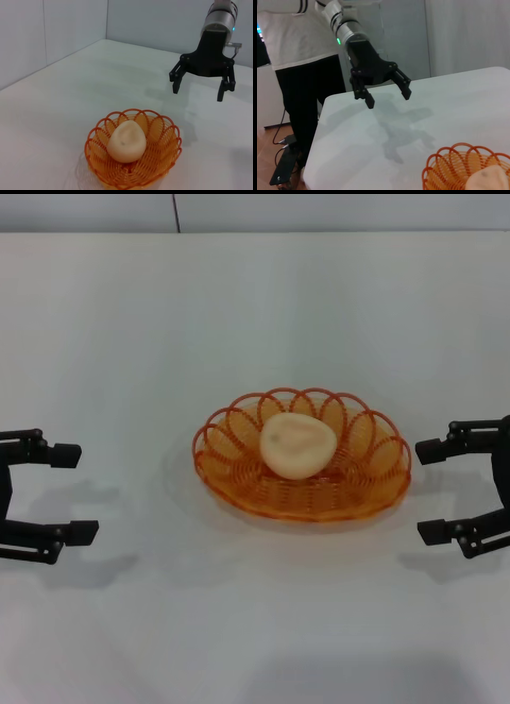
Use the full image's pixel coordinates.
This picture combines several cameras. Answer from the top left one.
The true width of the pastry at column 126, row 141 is 0.052 m.
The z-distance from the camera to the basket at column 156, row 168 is 0.338 m.
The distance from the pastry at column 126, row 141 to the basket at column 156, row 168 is 0.055 m.
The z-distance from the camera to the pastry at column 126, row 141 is 0.343 m.
